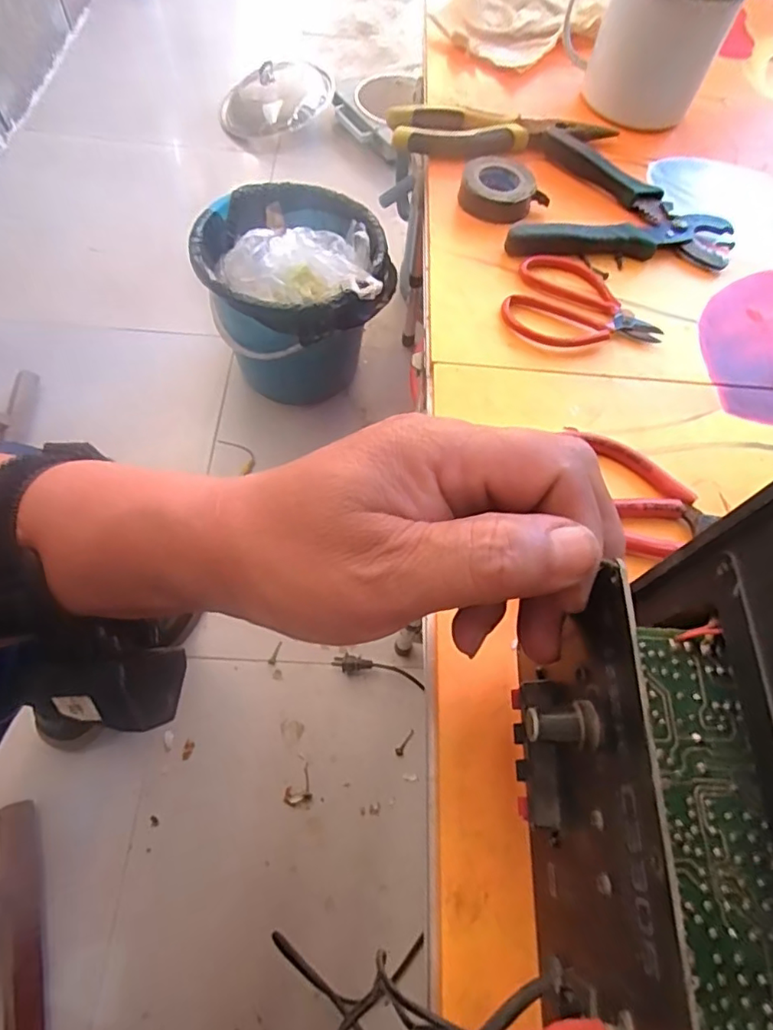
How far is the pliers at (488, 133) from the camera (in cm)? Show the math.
Edge pixels: (387, 119), (616, 136)
True size across the line of sight: about 18.4 cm
Size in pixels = sqrt((616 - 387)^2 + (136 - 119)^2) = 230 px
Focal length: about 570 px
Distance = focal length * true size / size in pixels = 570 * 18.4 / 230 = 45.6 cm
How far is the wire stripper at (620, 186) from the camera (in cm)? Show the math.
Edge pixels: (546, 158), (730, 224)
True size across the line of sight: about 14.7 cm
Size in pixels = sqrt((730 - 546)^2 + (224 - 158)^2) = 195 px
Distance = focal length * true size / size in pixels = 570 * 14.7 / 195 = 43.0 cm
